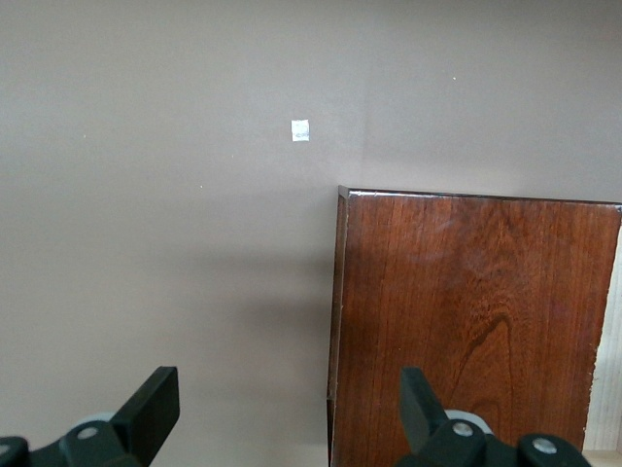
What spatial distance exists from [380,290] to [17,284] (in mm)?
562

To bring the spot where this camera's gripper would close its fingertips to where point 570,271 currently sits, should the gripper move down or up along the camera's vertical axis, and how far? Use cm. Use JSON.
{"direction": "up", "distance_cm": 3.0}

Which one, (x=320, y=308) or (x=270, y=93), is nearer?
(x=270, y=93)

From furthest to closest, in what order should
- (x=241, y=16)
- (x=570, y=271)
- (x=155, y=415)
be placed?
(x=241, y=16), (x=570, y=271), (x=155, y=415)

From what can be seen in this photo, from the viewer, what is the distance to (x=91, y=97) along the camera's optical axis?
533 millimetres

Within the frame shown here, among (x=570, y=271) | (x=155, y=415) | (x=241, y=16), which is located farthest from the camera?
(x=241, y=16)

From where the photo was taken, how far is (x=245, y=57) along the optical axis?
0.524 meters

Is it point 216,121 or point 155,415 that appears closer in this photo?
point 155,415

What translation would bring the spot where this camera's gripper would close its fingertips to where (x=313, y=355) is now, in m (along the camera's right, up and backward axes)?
(0.009, -0.122, -0.424)

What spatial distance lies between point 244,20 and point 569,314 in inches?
20.86

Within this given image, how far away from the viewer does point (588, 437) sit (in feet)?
1.566

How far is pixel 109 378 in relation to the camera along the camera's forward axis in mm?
596

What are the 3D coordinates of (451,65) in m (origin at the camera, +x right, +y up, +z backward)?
(0.193, 0.241, -0.525)

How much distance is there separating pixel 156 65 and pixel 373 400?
1.688ft

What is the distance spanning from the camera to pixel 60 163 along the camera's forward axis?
1.794ft

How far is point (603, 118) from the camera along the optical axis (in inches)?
21.05

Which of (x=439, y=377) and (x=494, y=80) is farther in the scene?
(x=494, y=80)

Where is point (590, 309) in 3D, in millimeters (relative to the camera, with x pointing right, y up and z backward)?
(266, -69, -359)

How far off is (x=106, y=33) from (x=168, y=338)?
0.450 meters

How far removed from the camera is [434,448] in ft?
0.327

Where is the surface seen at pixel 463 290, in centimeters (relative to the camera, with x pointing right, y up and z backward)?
(14.1, -5.0, -35.6)

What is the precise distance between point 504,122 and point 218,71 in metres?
0.414

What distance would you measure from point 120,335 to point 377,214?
467 mm

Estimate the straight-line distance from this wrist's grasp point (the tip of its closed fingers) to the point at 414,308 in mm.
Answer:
222

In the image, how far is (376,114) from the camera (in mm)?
535

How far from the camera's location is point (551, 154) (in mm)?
542

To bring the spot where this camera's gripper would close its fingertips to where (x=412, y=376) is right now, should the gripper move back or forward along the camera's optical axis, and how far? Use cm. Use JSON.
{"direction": "back", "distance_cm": 2.1}
